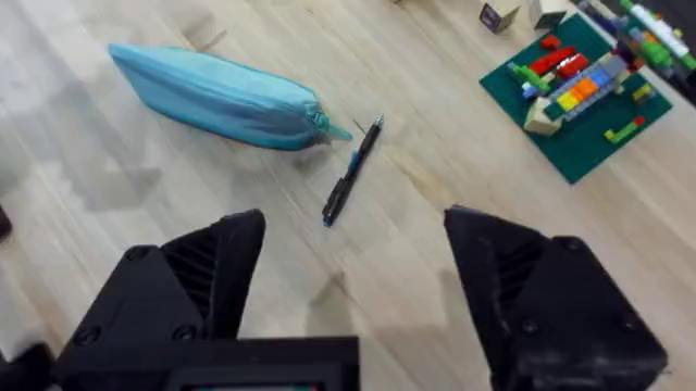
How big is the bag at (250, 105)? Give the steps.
Physical span ≈ 26.3 cm
Edges: (118, 64), (350, 137)
Span in pixels = √((350 - 118)² + (137 - 64)²) = 243 px
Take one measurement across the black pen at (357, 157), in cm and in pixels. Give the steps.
Physical span ≈ 14.0 cm
Edges: (324, 225), (378, 117)
Span in pixels = √((378 - 324)² + (225 - 117)²) = 121 px
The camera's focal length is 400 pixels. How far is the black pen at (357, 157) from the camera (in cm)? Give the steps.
Depth = focal length × physical span / span in pixels = 400 × 14.0 / 121 = 46.3 cm
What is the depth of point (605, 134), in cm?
44.6
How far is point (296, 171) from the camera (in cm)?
45.8
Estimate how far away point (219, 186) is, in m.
0.46
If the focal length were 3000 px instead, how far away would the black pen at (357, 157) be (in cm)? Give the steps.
Depth = focal length × physical span / span in pixels = 3000 × 14.0 / 121 = 347.1 cm
